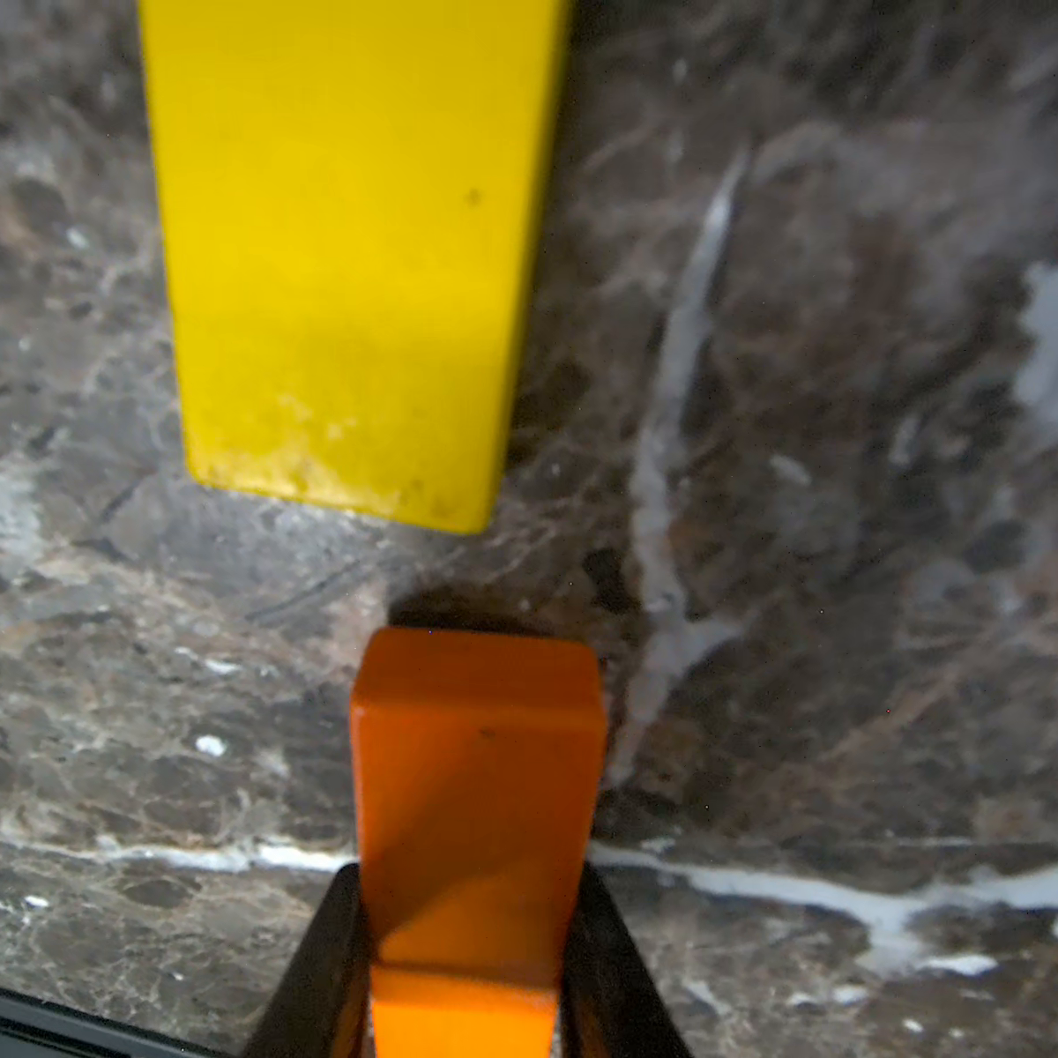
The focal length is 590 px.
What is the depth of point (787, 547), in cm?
6.6
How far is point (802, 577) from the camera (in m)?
0.067
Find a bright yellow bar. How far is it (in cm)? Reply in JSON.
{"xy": [354, 122], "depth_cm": 4.3}
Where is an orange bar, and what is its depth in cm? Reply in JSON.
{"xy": [478, 714], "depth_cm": 6.5}
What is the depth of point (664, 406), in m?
0.062
